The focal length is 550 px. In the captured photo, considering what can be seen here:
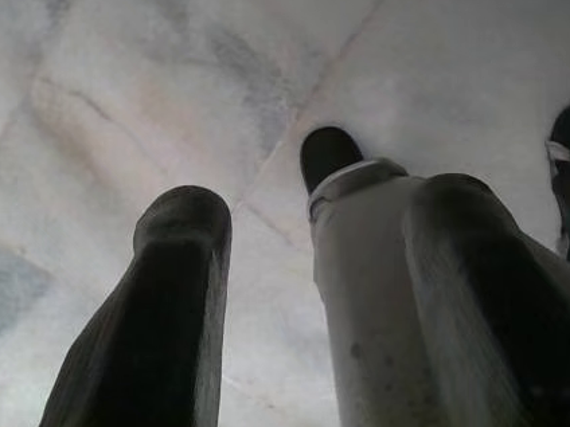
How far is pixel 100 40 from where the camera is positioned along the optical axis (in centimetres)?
57.1

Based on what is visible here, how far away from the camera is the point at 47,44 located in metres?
0.57

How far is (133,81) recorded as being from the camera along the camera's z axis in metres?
0.58

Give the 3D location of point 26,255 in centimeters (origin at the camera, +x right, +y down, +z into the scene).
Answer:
(-29.4, 4.8, 62.1)

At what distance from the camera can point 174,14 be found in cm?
56.2

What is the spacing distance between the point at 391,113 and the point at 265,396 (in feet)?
1.15

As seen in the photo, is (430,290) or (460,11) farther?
(460,11)

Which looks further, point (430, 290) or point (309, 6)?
point (309, 6)

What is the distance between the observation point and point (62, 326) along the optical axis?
2.086ft

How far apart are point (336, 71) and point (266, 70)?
7.3cm

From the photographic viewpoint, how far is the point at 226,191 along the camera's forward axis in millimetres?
595

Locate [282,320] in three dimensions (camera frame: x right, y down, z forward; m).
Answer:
(-0.003, 0.119, 0.621)

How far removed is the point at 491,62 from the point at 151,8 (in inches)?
14.12

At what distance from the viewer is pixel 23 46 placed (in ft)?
1.89

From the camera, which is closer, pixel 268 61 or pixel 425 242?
pixel 425 242

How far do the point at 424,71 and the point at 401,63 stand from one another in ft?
0.08

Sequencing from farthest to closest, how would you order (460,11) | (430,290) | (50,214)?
(50,214)
(460,11)
(430,290)

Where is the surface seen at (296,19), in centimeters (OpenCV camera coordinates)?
(1.2, -20.1, 55.8)

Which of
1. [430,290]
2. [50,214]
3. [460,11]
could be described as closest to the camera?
[430,290]

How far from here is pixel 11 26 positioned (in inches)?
22.51

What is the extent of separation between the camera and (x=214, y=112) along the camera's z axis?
1.902 ft

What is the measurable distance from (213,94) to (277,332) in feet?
0.90

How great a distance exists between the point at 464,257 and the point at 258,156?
516mm
